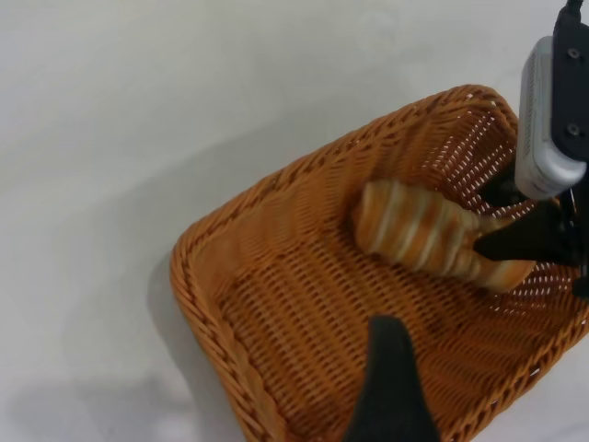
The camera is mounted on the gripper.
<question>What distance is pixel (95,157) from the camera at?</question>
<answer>42.9 cm</answer>
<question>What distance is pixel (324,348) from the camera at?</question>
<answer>42.0 cm</answer>
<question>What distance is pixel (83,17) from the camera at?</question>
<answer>46.0 cm</answer>
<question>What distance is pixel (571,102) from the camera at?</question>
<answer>28.7 cm</answer>
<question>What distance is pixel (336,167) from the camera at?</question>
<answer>39.7 cm</answer>
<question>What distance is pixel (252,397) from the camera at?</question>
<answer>32.1 cm</answer>
